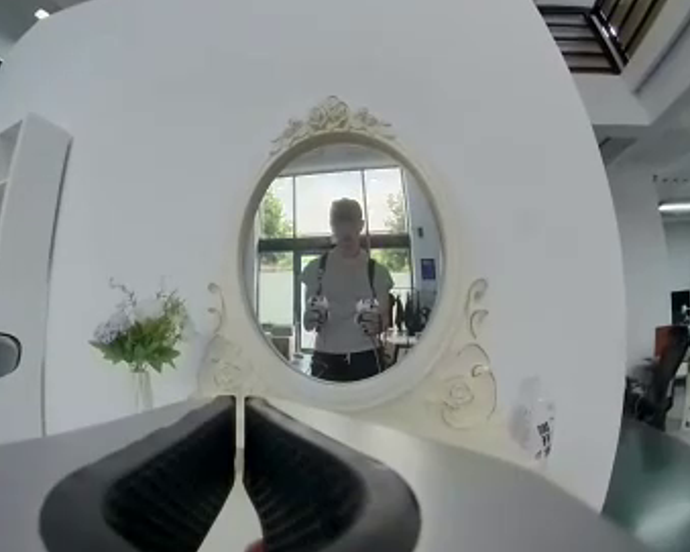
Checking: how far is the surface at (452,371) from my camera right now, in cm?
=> 63.9 cm
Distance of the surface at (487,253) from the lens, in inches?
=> 26.0 in
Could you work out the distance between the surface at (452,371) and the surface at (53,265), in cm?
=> 142.8 cm
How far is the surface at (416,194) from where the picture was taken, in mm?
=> 692 mm
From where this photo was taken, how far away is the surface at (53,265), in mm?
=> 891 mm
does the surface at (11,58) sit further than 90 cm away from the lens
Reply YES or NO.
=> YES
